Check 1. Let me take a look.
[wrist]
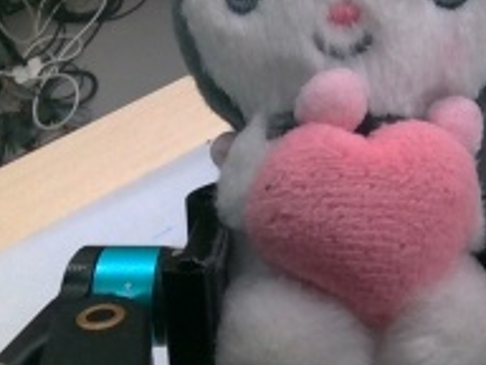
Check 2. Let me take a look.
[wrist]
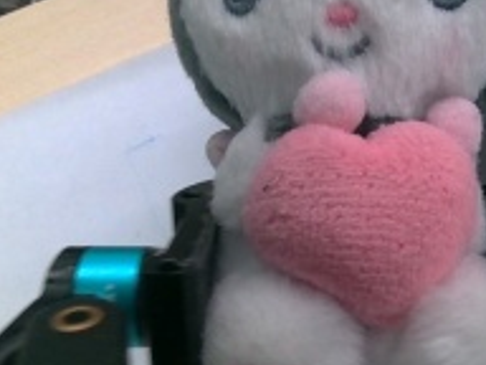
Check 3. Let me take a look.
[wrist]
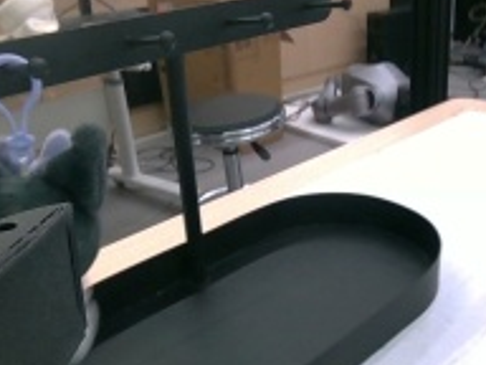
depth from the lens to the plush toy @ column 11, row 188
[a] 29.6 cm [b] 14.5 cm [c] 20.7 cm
a
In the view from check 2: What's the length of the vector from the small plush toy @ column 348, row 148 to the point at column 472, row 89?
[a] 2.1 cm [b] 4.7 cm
a
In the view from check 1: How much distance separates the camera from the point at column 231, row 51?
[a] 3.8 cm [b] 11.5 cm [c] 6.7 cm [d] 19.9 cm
c
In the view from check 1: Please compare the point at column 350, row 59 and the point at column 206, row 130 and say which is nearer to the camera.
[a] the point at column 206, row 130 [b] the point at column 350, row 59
b
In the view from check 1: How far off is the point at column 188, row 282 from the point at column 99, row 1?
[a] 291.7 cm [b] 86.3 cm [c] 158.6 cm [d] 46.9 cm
c
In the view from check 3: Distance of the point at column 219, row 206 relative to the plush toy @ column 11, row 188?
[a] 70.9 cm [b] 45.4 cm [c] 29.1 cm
c
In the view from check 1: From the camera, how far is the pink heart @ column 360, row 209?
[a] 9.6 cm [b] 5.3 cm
b
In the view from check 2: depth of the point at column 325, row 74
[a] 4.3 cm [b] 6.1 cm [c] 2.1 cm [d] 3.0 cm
b
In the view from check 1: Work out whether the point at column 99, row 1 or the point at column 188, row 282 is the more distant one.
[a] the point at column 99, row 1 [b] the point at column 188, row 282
a
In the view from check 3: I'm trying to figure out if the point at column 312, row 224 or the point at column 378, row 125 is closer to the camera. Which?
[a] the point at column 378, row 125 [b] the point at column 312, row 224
b
